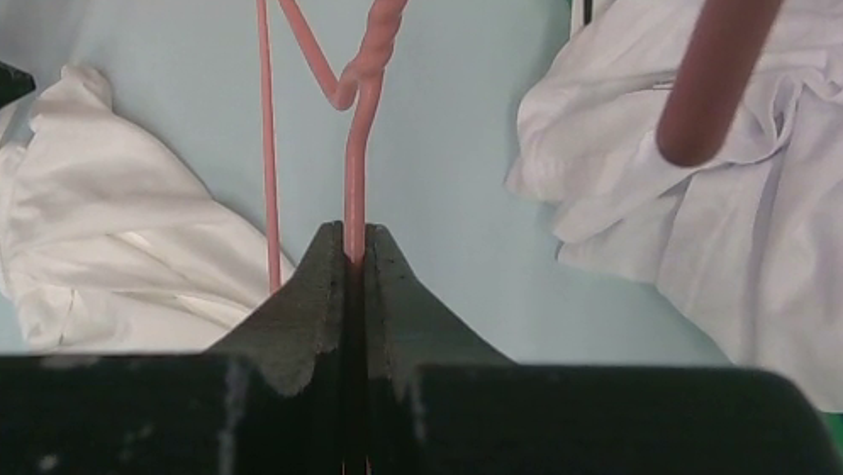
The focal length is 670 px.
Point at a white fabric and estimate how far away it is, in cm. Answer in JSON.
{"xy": [119, 257], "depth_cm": 44.4}
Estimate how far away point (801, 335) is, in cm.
28.2
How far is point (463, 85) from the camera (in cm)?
44.0
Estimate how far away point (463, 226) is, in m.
0.42
